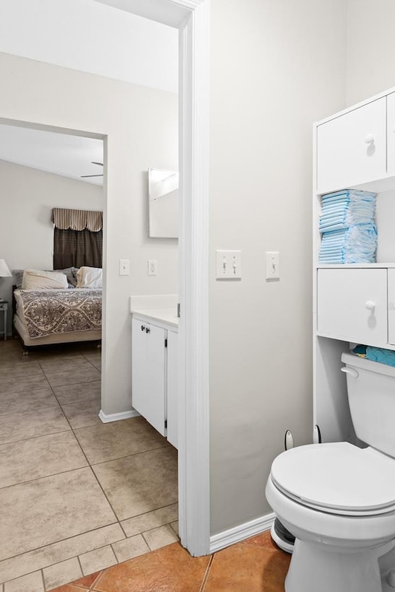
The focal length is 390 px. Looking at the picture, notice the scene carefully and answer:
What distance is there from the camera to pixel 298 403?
1.74m

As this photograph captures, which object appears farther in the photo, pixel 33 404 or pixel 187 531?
pixel 33 404

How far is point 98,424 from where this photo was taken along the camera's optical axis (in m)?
2.84

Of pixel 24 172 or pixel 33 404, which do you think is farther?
pixel 24 172

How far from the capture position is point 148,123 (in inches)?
118

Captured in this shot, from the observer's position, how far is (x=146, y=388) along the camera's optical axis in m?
2.60

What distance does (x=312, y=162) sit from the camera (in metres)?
1.75

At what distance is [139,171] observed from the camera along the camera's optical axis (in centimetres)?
297

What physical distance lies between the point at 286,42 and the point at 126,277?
1.82 metres

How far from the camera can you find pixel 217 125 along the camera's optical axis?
1.52 meters

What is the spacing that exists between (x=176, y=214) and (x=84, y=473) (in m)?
1.97

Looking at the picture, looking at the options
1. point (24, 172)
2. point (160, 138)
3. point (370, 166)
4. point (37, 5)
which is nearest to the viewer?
point (370, 166)

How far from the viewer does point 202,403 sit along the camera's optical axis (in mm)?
1489

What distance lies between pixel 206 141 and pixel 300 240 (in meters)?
0.59

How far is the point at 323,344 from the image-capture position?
5.42ft

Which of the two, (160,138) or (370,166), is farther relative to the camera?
(160,138)

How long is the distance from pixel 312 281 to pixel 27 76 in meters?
2.28

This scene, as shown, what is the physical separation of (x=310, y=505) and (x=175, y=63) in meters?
2.69

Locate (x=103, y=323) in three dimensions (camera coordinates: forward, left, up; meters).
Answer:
(2.89, 0.70, -0.20)

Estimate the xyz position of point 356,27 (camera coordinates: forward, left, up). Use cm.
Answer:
(180, -72, 122)

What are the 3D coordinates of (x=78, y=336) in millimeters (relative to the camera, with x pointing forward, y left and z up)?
(5217, 1610, -545)

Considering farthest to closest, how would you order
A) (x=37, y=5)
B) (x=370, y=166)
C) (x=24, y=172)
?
1. (x=24, y=172)
2. (x=37, y=5)
3. (x=370, y=166)

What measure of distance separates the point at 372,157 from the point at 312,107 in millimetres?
485
